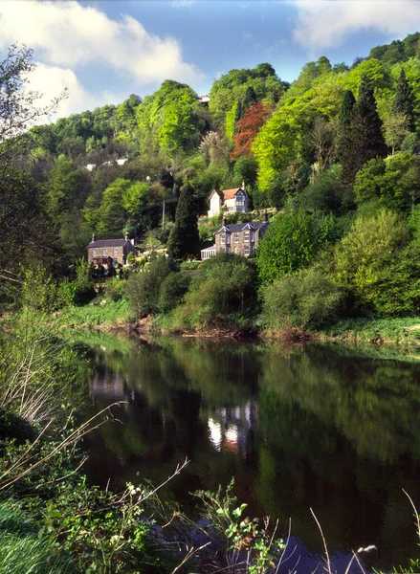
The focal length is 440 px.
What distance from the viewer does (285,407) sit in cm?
1758

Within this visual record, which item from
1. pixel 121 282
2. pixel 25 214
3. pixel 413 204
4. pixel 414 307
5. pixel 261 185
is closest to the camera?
pixel 25 214

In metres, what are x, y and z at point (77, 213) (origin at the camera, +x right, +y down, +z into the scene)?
(-21.76, -11.98, 71.31)

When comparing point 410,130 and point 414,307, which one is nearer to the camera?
point 414,307

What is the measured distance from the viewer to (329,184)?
47219mm

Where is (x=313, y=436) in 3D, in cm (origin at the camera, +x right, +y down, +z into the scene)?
(340, 492, 1433)

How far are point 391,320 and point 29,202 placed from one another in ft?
95.0

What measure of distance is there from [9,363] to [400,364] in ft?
68.8

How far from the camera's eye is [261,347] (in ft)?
104

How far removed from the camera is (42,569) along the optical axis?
3.63m

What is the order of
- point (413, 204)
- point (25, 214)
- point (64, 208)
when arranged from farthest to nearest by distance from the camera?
point (64, 208)
point (413, 204)
point (25, 214)

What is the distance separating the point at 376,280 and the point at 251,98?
5758cm

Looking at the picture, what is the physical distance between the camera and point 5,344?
36.1 ft

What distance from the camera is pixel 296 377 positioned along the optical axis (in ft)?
72.7

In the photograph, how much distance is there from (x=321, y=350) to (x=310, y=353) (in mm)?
1129

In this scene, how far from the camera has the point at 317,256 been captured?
122 ft

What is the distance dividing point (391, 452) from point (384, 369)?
11.1m

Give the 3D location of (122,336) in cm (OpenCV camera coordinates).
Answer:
(-809, 458, 4050)

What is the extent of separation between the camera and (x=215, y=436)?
47.5 ft

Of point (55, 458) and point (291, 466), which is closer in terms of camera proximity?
point (55, 458)

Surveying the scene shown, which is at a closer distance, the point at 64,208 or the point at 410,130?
the point at 410,130

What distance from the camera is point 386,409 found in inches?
666

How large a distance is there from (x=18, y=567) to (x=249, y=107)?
79.9 metres
